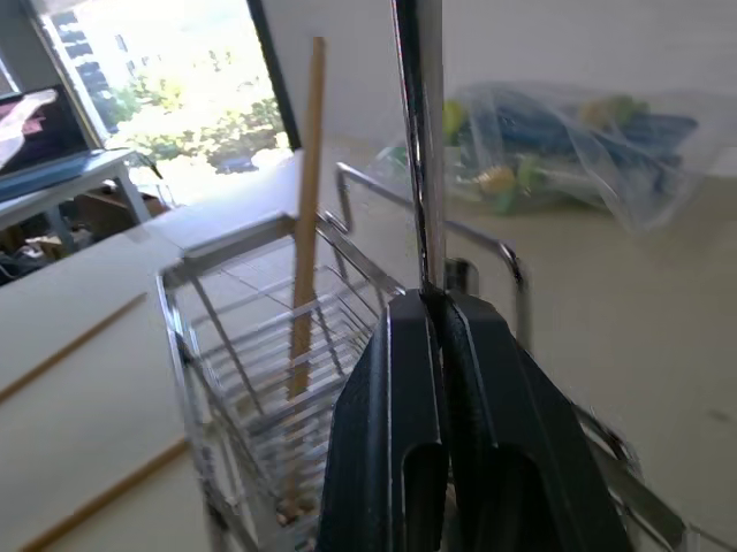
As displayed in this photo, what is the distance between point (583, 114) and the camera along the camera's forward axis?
464mm

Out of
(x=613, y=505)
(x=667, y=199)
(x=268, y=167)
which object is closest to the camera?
(x=613, y=505)

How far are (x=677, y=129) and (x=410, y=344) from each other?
498 millimetres

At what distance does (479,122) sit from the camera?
48.5cm

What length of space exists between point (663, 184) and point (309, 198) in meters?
0.338

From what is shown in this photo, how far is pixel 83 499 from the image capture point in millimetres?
287

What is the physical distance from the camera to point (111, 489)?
0.289 m

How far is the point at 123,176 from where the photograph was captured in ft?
4.246

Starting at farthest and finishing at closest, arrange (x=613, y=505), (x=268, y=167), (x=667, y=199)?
(x=268, y=167) > (x=667, y=199) > (x=613, y=505)

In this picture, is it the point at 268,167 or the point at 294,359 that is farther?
the point at 268,167

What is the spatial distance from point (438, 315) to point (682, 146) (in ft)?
1.522

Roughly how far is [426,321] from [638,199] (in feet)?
1.248

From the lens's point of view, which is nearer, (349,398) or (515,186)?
(349,398)

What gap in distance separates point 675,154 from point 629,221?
0.114 m

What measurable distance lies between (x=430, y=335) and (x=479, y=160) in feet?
1.386

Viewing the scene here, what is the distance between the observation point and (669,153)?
41.7 cm

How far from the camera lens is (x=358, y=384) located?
2.75 inches

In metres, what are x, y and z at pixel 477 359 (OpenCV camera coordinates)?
(0.017, 0.013, 0.069)

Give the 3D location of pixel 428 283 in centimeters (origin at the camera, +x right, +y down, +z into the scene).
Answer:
(1.3, 0.2, 9.0)

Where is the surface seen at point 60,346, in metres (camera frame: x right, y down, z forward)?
(-0.298, 0.070, 0.446)

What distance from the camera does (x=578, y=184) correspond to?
398 millimetres

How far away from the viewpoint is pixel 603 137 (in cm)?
43.0

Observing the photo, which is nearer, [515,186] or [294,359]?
[294,359]
